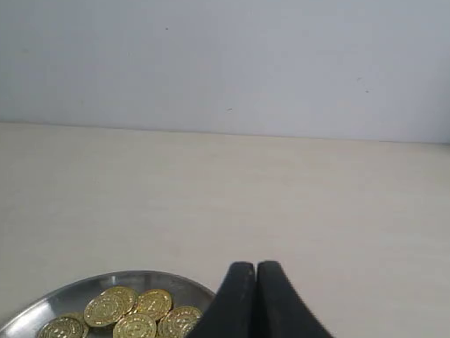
which direction should the robot hand go, and how much, to face the plate at (61, 299) straight on -> You'd go 16.4 cm to the left and 16.0 cm down.
How far forward of the tool tip is the plate at (61, 299), along the tool axis? -> Close to 21.7 cm.
